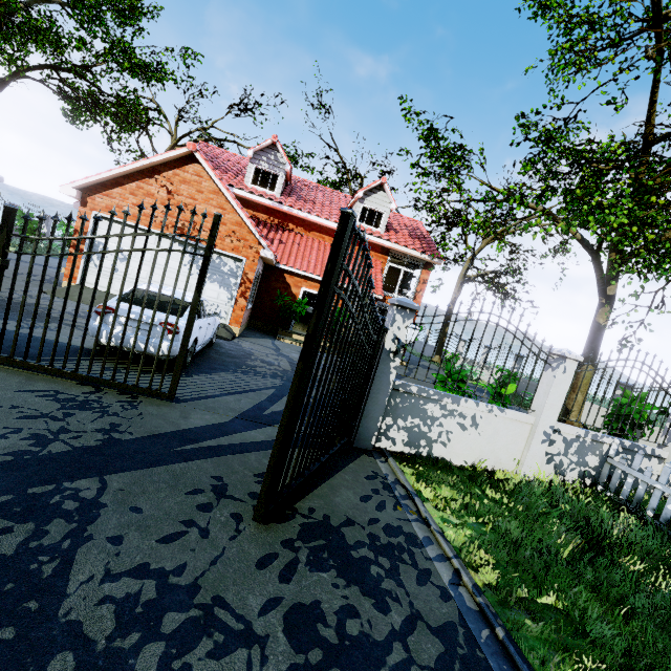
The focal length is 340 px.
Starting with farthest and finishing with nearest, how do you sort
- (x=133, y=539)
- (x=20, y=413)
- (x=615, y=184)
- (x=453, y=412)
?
(x=615, y=184) > (x=453, y=412) > (x=20, y=413) > (x=133, y=539)

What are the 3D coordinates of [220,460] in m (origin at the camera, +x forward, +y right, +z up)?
(4.02, -1.37, -1.50)

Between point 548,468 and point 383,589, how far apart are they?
5263 mm

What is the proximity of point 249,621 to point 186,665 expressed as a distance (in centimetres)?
44

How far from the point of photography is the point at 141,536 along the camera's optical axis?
2.63 meters

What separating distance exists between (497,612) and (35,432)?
15.9 ft

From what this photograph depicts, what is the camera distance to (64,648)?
1.79 metres

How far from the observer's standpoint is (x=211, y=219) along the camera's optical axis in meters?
11.9

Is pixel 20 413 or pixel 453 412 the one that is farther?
pixel 453 412

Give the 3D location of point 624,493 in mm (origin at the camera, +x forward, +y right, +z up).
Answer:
(6141, 5287, -2888)

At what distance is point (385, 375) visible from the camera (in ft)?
18.3

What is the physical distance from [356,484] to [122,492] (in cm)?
267

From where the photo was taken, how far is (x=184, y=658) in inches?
75.1

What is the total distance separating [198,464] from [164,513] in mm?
867

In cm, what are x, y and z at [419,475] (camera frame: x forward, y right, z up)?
(537, 135, -224)

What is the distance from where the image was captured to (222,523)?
3.02m

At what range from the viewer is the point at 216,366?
790 cm

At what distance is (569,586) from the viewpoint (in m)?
3.56

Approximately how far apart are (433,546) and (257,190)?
17806 millimetres

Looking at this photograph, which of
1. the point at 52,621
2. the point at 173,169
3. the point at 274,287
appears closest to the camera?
the point at 52,621

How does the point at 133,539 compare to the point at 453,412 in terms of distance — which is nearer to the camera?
the point at 133,539

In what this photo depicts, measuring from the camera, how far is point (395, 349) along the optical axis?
17.8ft

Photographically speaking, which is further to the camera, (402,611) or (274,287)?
(274,287)
